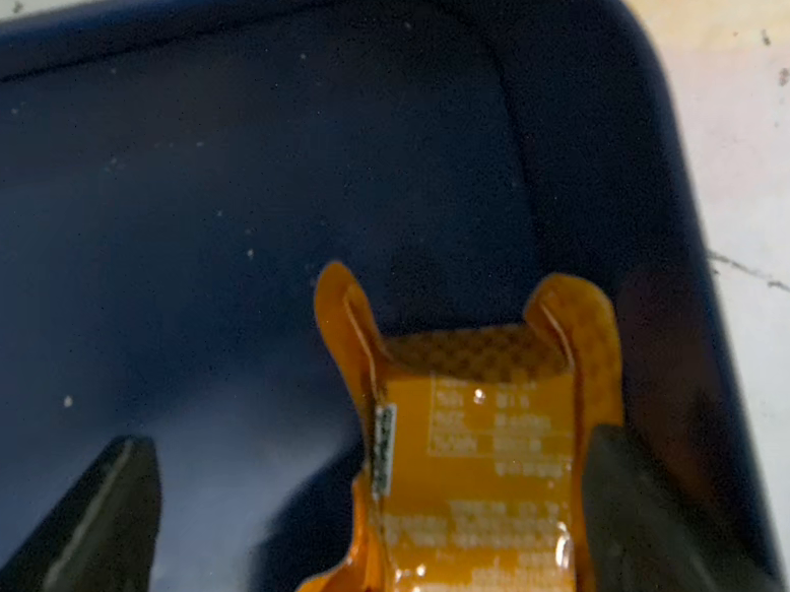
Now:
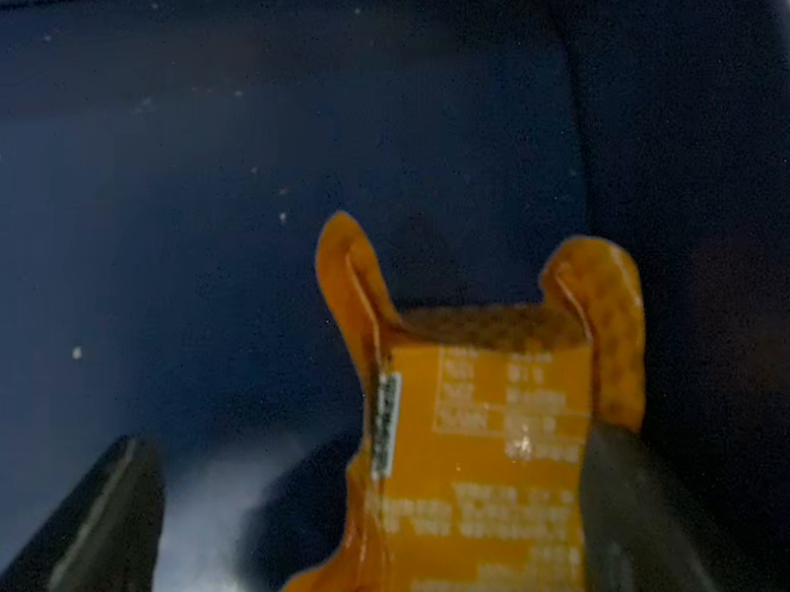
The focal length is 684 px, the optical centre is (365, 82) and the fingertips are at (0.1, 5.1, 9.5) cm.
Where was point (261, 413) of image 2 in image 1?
[254, 443]
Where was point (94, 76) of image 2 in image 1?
[62, 142]
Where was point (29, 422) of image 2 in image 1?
[28, 473]
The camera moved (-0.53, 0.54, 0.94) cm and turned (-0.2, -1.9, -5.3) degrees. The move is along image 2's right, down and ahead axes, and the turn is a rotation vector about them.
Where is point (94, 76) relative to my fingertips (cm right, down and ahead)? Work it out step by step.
Match in image 1: (62, 142)
Lens distortion: small, but non-square pixels can throw off triangulation
Estimated depth ≈ 11.0 cm
Right of the camera = (x - centre x) * depth / focal length = (94 - 365) * 11.0 / 684 = -4.4 cm
Down from the camera = (y - centre y) * depth / focal length = (76 - 82) * 11.0 / 684 = -0.1 cm
Offset = (right, down, depth) - fingertips = (-4.4, -0.1, 11.0) - (0.1, 5.1, 9.5) = (-4.5, -5.2, 1.5) cm
Would closing now pinch that exact spot? no
